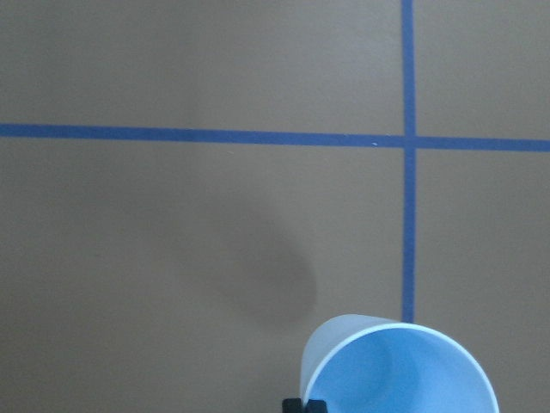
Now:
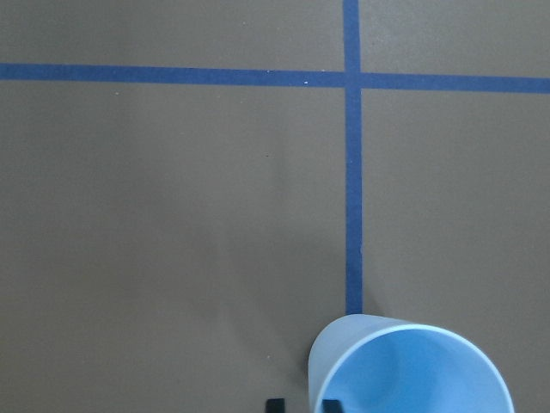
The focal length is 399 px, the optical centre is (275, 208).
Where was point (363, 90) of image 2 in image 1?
[417, 150]
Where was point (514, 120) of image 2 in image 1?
[528, 174]
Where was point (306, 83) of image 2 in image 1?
[374, 144]
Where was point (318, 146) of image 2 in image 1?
[383, 193]
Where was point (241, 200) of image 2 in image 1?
[325, 233]
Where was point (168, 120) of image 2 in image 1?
[271, 171]
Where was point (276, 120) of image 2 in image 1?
[352, 173]
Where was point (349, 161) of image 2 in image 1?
[406, 205]
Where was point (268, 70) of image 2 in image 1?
[346, 134]
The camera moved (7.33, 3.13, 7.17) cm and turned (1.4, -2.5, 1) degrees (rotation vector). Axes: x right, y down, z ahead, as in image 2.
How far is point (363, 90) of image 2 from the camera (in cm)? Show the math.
Same point in image 1: (417, 150)
Lens distortion: small
Corrected for the turn = (417, 150) rotated by (-1.4, 2.5, -1) degrees = (435, 156)
Parallax in x = 435 - 363 = 72 px
Pixels from centre = 435 - 275 = 160 px
Depth = (focal length · move right - pixels from centre · move ahead) / parallax = (399 · 7.33 - 160 · 7.17) / 72 = (2924.67 - 1147.2) / 72 = 1777.47 / 72 = 24.7 cm
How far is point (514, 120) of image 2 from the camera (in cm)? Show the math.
Same point in image 1: (528, 174)
Lens distortion: small
Corrected for the turn = (528, 174) rotated by (-1.4, 2.5, -1) degrees = (552, 178)
Parallax in y = 178 - 120 = 58 px
Pixels from centre = 178 - 208 = -30 px
Depth = (focal length · move down - pixels from centre · move ahead) / parallax = (399 · 3.13 - (-30) · 7.17) / 58 = (1248.87 - (-215.1)) / 58 = 1463.97 / 58 = 25.2 cm
